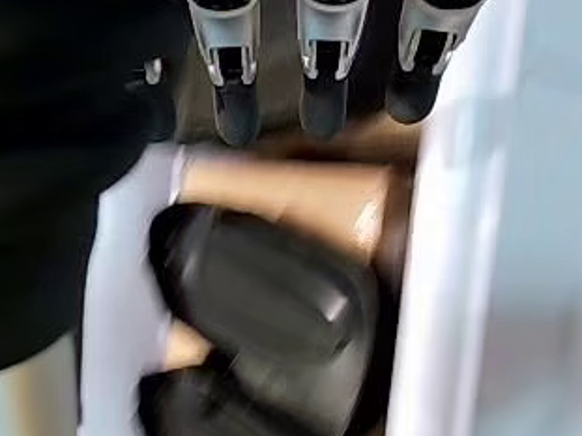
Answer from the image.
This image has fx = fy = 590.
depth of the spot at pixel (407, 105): 153 mm.
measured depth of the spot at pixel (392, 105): 157 mm.
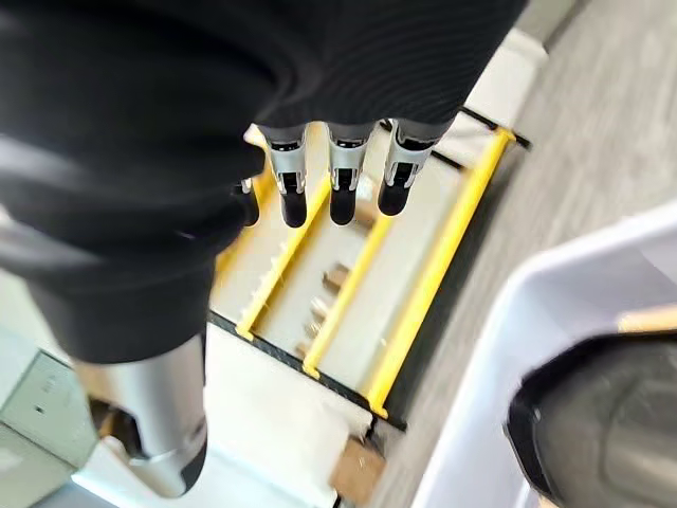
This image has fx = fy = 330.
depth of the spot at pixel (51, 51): 38 mm.
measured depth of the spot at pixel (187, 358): 71 mm.
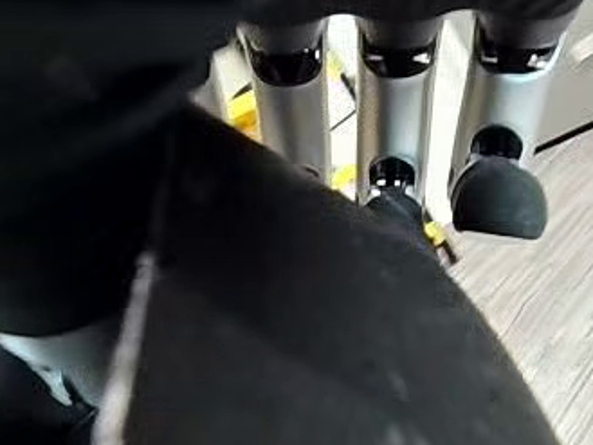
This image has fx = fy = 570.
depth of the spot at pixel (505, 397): 65 mm.
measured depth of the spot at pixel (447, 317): 70 mm.
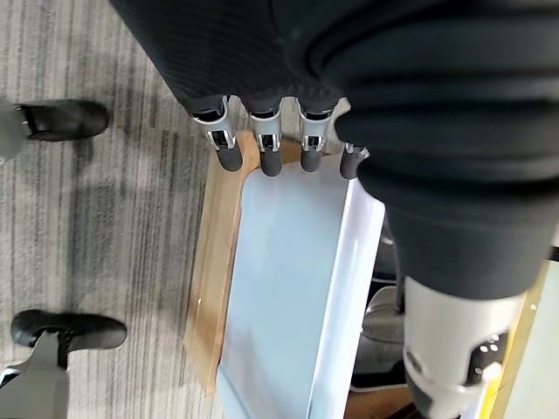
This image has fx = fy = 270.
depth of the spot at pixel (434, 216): 55 mm.
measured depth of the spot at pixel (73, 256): 512 mm.
